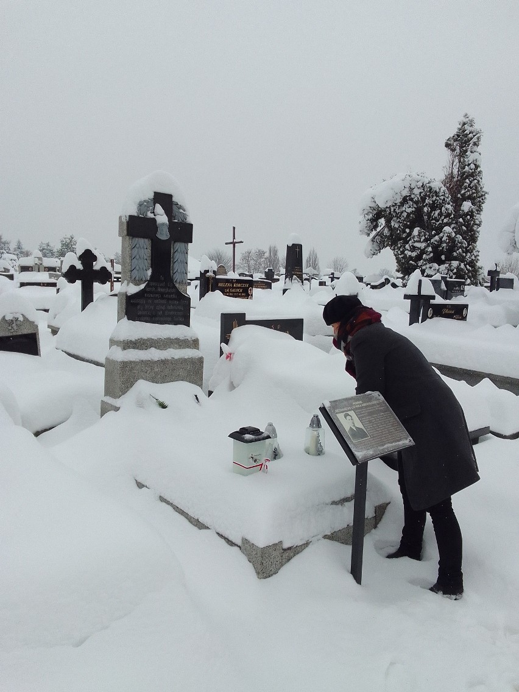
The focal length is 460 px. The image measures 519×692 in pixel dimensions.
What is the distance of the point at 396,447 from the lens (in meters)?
2.56

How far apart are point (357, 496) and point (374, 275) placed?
32708 mm

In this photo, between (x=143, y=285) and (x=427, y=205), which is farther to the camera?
(x=427, y=205)

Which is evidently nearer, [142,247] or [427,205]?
[142,247]

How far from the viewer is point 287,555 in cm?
285

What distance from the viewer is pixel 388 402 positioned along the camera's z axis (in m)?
2.94

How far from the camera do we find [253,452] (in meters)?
3.22

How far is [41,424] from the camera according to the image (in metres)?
5.21

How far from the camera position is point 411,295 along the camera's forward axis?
11.2 m

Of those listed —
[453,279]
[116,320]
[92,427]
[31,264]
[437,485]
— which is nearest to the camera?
[437,485]

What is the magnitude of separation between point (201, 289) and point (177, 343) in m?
9.33

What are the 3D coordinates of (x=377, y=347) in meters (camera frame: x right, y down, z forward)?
(0.74, 0.01, 2.88)

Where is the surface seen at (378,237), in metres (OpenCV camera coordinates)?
(6.51, -5.95, 25.33)

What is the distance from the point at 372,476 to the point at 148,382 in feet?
8.30

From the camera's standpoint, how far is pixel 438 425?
2.77 metres

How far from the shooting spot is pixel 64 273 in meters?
10.1

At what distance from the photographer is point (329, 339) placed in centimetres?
1048

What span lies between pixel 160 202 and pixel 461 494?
13.7 ft

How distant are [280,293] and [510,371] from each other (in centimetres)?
1178

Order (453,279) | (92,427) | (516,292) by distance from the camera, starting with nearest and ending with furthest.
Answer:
(92,427) < (516,292) < (453,279)

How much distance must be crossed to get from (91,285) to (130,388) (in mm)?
6361

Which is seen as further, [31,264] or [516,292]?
[31,264]

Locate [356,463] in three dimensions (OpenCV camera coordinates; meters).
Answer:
(0.51, 0.62, 2.46)
